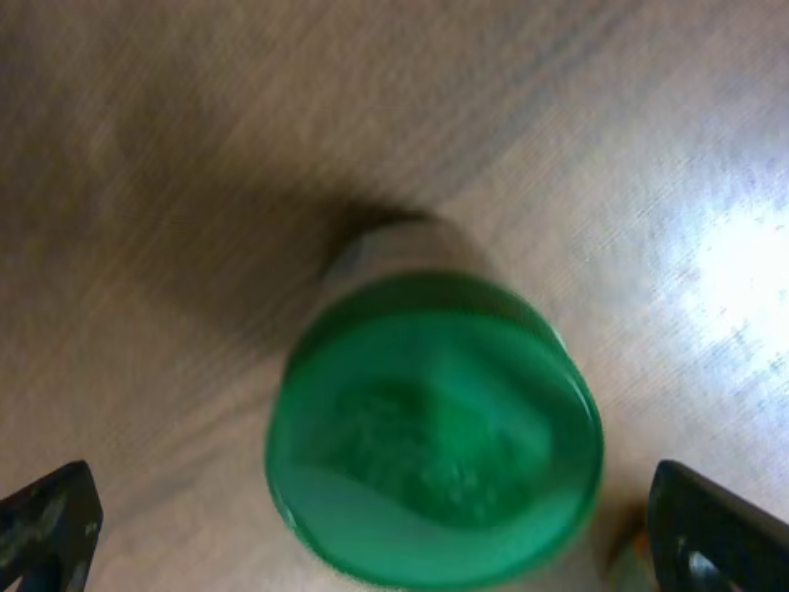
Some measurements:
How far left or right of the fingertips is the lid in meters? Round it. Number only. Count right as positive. 0.01
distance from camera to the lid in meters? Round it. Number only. 0.10
